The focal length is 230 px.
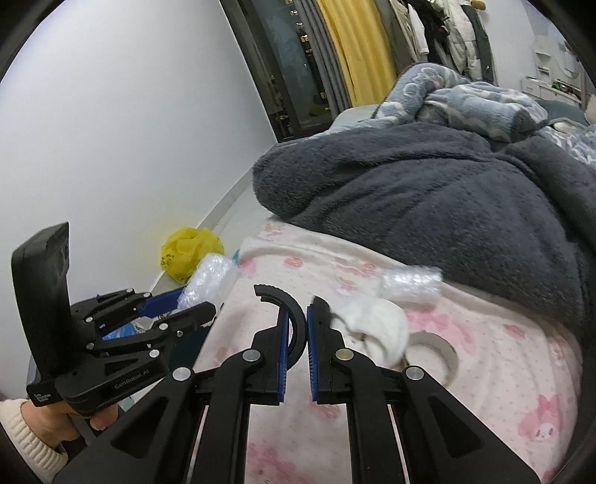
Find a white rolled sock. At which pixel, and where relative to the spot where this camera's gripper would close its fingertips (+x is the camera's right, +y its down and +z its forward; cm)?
(380, 328), offset (6.2, 2.2, 2.9)

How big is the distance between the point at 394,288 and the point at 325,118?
2398mm

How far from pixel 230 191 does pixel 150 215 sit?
2.327ft

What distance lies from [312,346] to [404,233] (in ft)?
0.605

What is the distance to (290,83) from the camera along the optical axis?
189.5cm

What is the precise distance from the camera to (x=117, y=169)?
80.3 cm

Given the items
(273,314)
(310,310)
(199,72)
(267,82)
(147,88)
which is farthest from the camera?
(267,82)

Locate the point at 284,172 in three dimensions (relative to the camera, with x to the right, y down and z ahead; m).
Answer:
(-0.018, -0.113, 0.314)

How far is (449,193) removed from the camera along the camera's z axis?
0.663 feet

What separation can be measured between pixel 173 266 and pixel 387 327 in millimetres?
1099

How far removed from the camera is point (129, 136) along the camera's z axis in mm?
825

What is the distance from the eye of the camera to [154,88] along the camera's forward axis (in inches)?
34.90

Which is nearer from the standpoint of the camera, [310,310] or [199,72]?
[310,310]

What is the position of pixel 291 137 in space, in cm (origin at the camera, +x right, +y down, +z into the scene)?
(-6.6, -126.1, 231.2)

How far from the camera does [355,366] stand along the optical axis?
0.072 metres

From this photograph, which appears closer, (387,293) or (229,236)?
(387,293)

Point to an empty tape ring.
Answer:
[432, 354]

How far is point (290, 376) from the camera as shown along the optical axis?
185 mm

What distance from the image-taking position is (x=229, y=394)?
0.188 feet
